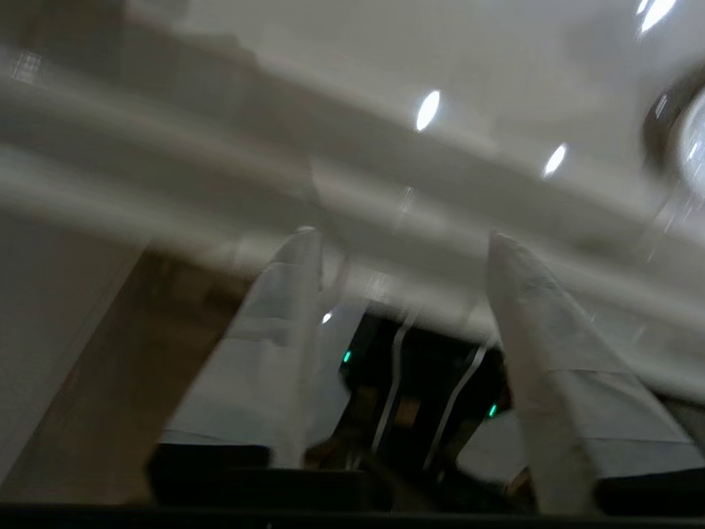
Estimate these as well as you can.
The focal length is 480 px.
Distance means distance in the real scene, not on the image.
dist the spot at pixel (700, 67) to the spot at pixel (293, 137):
0.336 meters
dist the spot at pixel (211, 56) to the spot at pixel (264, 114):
0.058 meters
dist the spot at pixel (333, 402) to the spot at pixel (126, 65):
0.612 meters
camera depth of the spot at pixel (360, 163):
0.422 meters
